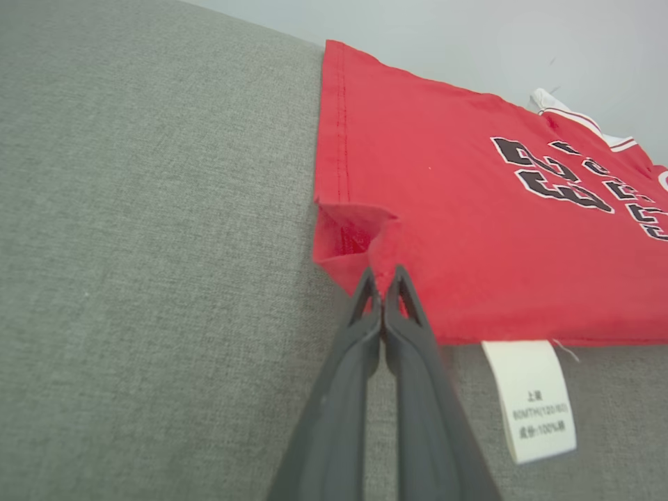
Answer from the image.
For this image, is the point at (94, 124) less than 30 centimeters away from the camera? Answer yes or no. yes
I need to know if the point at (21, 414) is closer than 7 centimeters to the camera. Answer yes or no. no
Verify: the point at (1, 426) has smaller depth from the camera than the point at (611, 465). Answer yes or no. yes
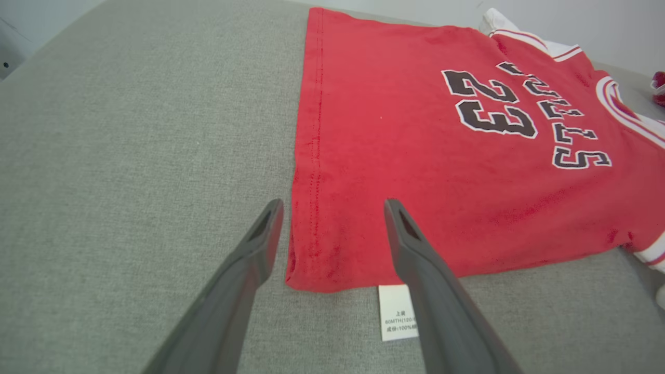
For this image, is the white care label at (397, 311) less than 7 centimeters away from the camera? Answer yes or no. no
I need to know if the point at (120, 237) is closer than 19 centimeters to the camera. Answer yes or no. yes
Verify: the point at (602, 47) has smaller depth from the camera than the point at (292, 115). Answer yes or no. no
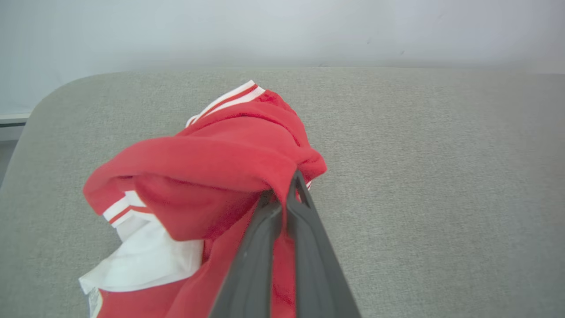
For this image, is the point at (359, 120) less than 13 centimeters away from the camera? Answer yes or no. no
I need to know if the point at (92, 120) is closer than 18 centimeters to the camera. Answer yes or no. no
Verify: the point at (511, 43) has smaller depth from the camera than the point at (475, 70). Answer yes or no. no
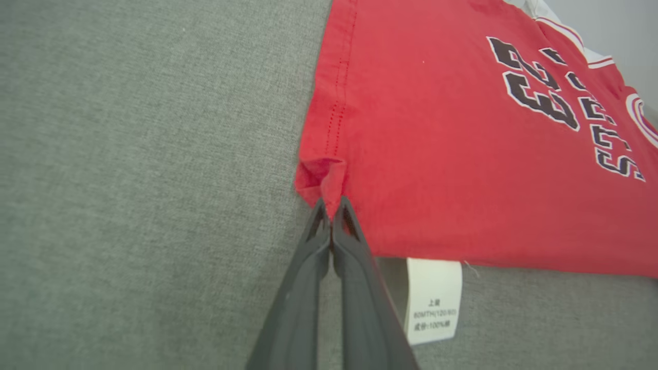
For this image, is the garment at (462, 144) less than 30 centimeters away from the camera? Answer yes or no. yes
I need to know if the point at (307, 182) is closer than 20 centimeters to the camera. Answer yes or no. yes
